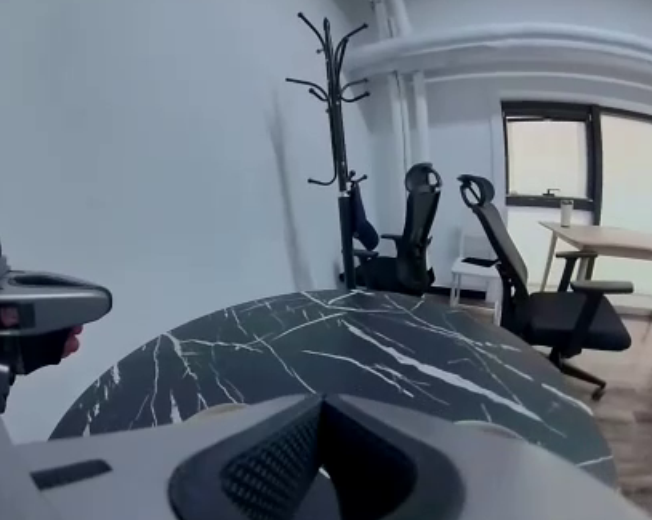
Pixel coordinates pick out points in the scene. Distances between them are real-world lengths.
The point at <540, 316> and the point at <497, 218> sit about 0.51 m from each other.
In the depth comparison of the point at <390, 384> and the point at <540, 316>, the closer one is the point at <390, 384>.
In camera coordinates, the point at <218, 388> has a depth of 0.32 m.
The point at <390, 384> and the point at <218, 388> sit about 0.26 m from each other.
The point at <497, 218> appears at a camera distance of 1.05 m.
